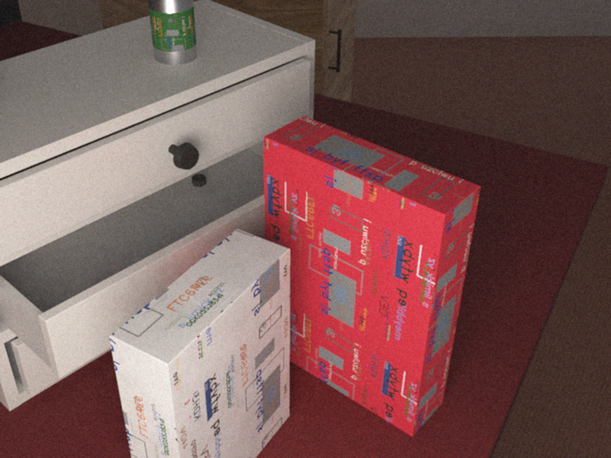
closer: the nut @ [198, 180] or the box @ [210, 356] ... the box
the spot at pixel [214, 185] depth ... 937mm
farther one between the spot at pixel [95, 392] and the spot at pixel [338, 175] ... the spot at pixel [95, 392]
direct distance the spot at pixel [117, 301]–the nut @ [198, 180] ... 273mm
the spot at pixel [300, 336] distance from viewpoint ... 803mm
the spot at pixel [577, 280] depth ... 2137mm
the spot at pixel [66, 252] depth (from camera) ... 824mm
